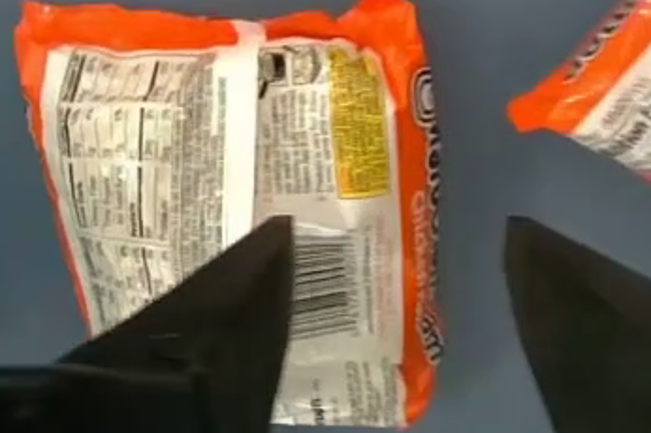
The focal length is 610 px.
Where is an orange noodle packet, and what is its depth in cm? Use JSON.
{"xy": [226, 198], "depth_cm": 15.6}
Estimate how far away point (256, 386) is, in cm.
8.0
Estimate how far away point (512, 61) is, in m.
0.164
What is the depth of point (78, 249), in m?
0.168
